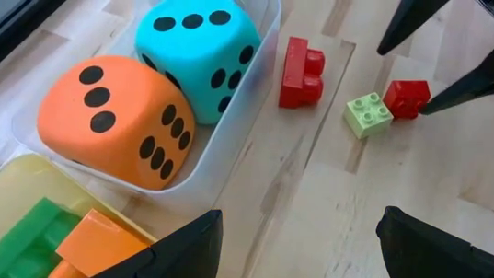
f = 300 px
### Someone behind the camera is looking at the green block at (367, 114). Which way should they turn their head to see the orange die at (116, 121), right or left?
Left.

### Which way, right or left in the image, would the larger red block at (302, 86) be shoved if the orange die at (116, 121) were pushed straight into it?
Right.

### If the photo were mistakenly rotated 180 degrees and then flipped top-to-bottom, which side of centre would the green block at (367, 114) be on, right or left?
Left.

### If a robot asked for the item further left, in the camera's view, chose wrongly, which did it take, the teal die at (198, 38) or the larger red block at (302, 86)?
The larger red block.

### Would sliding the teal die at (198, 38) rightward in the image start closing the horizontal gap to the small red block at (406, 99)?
Yes.

